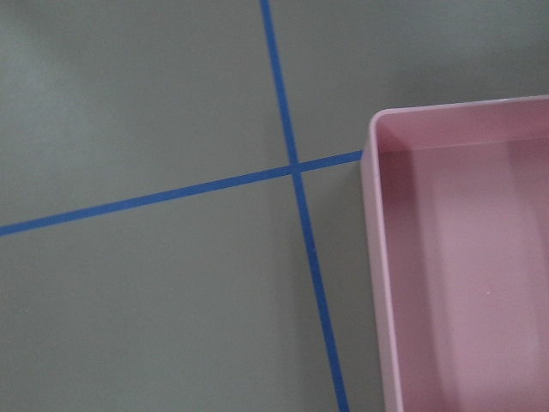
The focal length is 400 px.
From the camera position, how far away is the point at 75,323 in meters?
0.421

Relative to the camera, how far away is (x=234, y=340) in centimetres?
41.1

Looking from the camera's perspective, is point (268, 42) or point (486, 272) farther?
point (268, 42)

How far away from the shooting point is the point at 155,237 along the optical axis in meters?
0.429

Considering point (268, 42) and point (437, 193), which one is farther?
point (268, 42)

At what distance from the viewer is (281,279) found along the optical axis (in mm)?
417

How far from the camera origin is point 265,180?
1.414ft

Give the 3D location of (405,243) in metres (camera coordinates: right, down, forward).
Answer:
(0.135, 0.036, 0.413)

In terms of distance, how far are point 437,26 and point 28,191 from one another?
0.490 meters

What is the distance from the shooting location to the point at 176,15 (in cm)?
46.0

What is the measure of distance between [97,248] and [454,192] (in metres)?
0.384

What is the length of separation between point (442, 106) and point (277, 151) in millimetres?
173

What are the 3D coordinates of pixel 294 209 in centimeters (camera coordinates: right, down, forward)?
(2.1, 0.2, 42.5)

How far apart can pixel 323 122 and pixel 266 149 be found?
0.070 meters

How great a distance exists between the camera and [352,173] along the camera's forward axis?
428 mm

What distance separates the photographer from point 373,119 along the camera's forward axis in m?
0.328

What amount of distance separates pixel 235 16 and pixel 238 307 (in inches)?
12.80

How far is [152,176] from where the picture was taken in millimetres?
437

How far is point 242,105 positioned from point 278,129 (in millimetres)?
49

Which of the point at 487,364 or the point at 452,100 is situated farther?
the point at 452,100

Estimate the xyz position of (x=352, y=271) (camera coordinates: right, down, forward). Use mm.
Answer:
(80, 66, 414)
